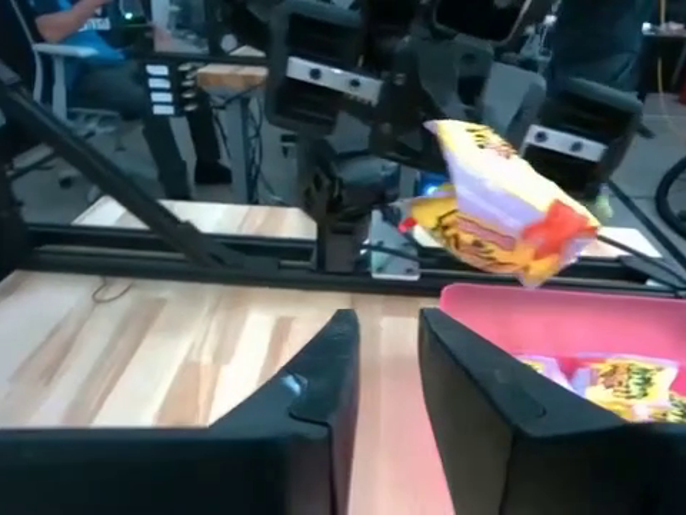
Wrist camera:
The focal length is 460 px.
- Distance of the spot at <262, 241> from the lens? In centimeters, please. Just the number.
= 54.3
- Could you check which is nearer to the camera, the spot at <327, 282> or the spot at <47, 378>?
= spot at <47, 378>
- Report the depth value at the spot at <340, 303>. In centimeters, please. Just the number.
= 48.1
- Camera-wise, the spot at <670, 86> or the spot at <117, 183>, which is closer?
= spot at <117, 183>
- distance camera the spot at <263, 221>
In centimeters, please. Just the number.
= 62.0
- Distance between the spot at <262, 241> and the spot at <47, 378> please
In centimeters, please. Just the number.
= 24.7
